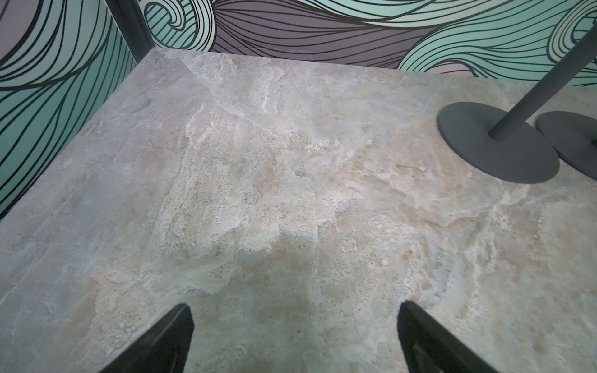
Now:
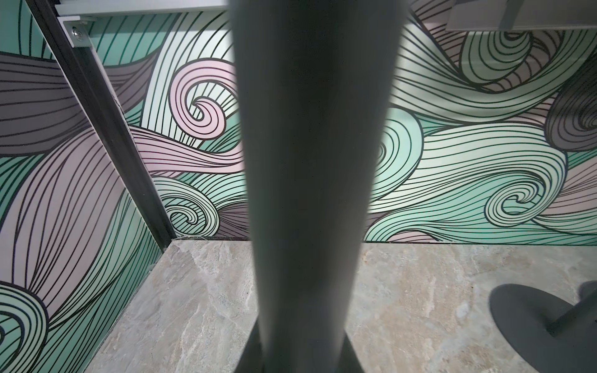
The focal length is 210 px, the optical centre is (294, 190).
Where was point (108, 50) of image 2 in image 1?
out of view
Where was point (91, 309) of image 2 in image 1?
[55, 91]
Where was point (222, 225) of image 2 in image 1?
[219, 34]
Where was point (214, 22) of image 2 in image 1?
out of view
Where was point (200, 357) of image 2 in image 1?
[213, 144]
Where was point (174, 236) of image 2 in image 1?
[154, 45]
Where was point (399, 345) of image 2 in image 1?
[442, 148]
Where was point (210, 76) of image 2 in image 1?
out of view
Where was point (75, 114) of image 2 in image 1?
out of view
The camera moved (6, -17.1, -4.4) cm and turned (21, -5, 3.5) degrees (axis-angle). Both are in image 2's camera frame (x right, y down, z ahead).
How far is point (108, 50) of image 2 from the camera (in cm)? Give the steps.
Same point in image 1: out of view, so can't triangulate
Depth ≈ 30.9 cm
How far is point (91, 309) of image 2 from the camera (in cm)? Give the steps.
Same point in image 1: (55, 91)
Lens distortion: small, but non-square pixels can throw off triangulation
Depth ≈ 33.6 cm
